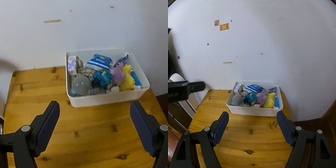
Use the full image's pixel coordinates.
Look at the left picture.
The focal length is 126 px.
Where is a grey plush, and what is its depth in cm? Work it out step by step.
Location: (80, 84)
Edges: (72, 80), (90, 89)
Size in the image = sqrt((90 - 72)^2 + (89 - 80)^2) = 20 px
True size: about 6.0 cm
Depth = focal length * true size / size in the image = 126 * 6.0 / 20 = 37.8 cm
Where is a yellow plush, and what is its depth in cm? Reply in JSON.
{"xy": [127, 80], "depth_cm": 41.7}
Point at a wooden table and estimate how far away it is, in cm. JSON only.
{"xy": [85, 140], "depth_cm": 33.2}
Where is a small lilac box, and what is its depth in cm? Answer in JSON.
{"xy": [71, 64], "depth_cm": 42.8}
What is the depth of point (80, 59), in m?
0.506
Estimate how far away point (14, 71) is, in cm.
47.9
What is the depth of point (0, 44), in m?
0.367
